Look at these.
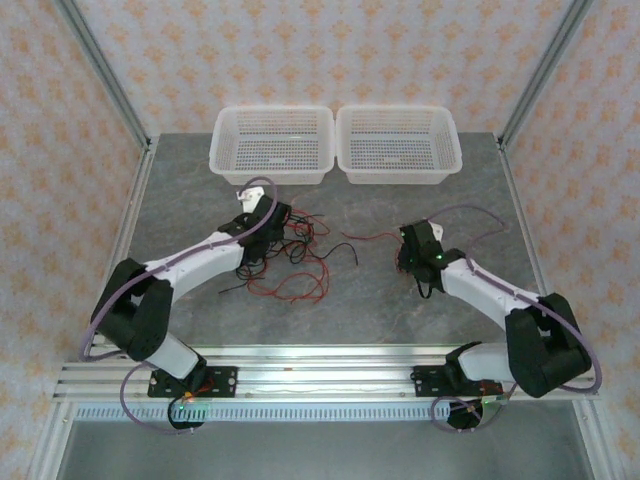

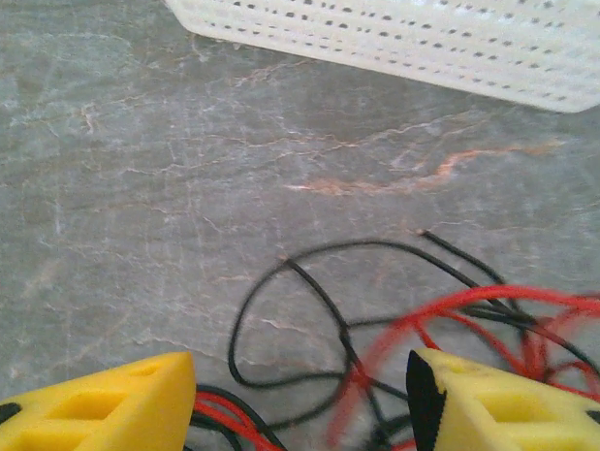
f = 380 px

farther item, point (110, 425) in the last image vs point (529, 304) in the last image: Point (529, 304) in the last image.
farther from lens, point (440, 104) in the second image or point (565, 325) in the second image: Point (440, 104) in the second image.
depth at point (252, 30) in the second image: 0.23 meters.
